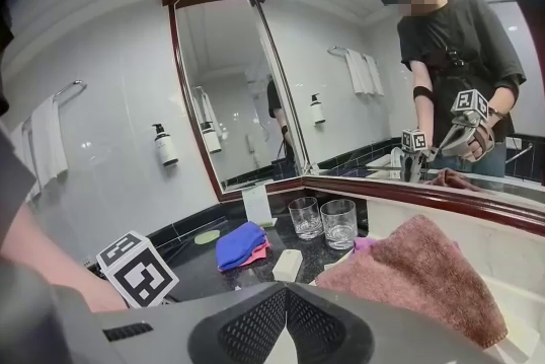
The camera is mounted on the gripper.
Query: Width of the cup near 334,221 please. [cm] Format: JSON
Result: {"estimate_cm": 7.2}
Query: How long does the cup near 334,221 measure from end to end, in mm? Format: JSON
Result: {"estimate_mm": 112}
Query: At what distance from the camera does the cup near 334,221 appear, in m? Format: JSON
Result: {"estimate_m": 0.309}
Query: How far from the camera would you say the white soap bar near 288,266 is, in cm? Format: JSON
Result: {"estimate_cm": 28.8}
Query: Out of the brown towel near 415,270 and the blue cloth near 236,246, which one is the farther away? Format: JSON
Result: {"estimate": "blue cloth"}
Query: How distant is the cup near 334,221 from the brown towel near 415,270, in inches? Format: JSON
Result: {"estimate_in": 7.7}
